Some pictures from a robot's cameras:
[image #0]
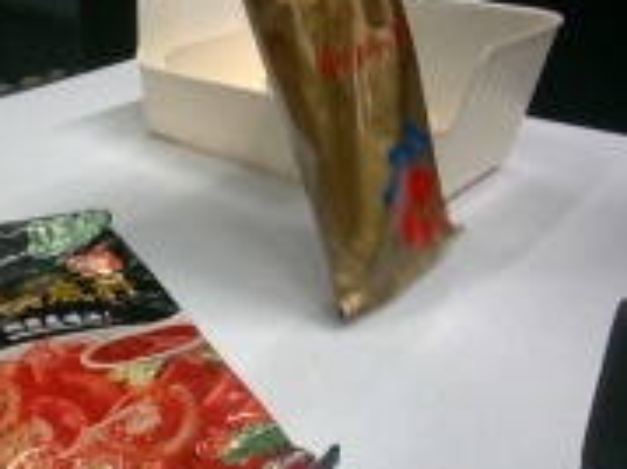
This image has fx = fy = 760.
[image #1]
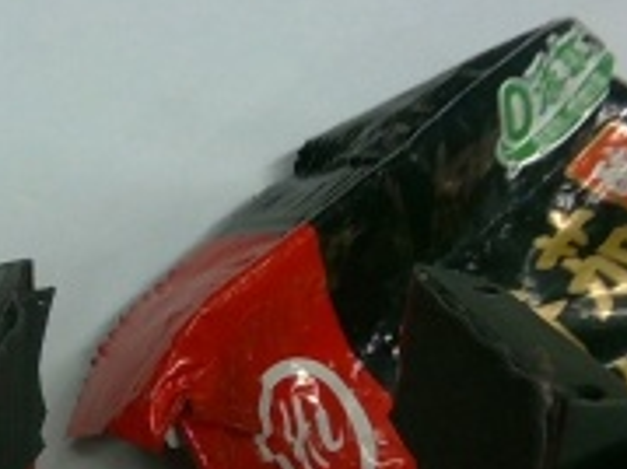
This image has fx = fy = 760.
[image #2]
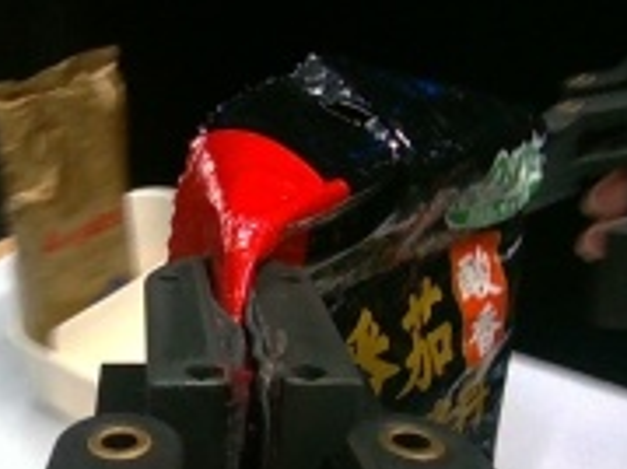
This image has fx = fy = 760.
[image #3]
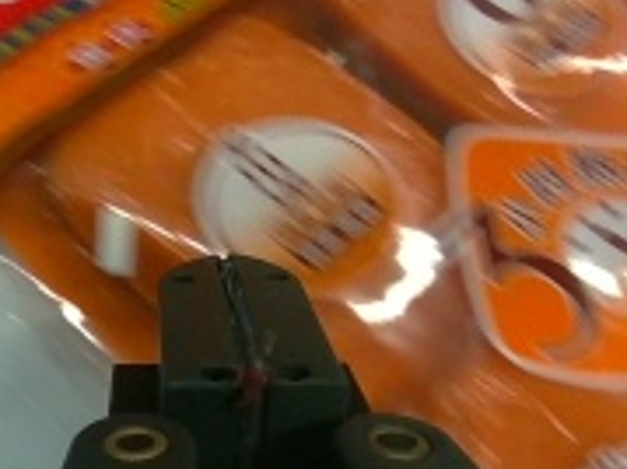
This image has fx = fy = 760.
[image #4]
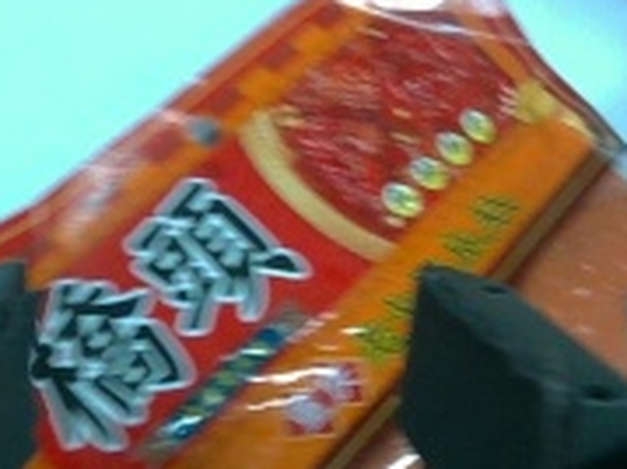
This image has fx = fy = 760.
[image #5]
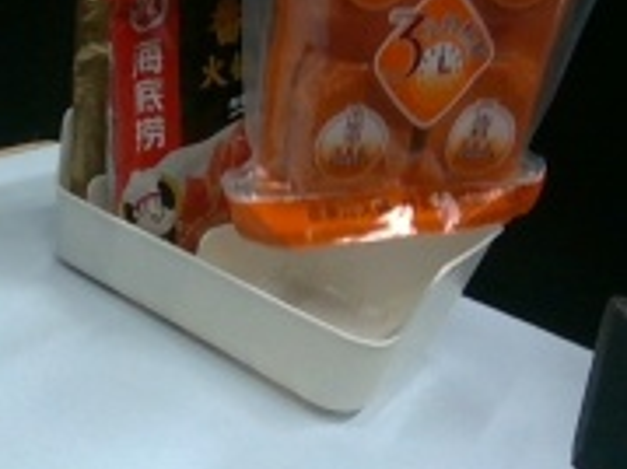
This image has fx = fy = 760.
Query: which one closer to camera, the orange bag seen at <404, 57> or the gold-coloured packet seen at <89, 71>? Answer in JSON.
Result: {"result": "orange bag"}
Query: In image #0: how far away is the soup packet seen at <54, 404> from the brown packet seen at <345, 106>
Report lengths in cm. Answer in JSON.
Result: {"result_cm": 17.0}
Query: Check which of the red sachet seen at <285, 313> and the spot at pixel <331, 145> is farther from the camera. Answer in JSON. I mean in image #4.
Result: {"result": "spot at pixel <331, 145>"}
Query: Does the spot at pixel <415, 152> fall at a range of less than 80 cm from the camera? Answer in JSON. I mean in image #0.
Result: {"result": true}
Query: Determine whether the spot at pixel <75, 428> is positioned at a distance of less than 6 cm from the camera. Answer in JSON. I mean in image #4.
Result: {"result": false}
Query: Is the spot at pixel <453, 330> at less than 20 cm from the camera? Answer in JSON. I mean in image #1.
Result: {"result": true}
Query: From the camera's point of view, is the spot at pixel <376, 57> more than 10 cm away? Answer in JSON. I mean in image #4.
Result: {"result": true}
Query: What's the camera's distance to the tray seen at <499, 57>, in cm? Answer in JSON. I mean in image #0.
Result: {"result_cm": 42.7}
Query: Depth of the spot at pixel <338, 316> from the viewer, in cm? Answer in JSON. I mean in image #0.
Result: {"result_cm": 34.5}
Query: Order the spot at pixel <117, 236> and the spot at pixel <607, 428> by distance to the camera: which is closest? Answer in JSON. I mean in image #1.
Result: {"result": "spot at pixel <607, 428>"}
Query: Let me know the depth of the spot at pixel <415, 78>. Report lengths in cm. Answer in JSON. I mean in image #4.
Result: {"result_cm": 20.8}
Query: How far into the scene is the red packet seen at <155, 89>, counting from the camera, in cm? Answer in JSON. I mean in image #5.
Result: {"result_cm": 40.1}
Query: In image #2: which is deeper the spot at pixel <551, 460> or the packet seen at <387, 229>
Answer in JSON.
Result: {"result": "spot at pixel <551, 460>"}
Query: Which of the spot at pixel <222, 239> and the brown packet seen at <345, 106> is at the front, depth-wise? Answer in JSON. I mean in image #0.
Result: {"result": "brown packet seen at <345, 106>"}
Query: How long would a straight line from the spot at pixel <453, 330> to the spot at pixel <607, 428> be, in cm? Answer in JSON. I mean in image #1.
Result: {"result_cm": 2.1}
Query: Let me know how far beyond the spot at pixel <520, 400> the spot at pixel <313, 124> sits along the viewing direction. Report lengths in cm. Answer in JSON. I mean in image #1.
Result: {"result_cm": 11.8}
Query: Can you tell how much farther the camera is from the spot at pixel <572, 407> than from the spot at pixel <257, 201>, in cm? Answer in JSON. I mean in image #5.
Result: {"result_cm": 14.7}
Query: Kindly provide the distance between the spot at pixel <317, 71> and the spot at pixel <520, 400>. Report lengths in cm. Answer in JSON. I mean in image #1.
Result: {"result_cm": 14.4}
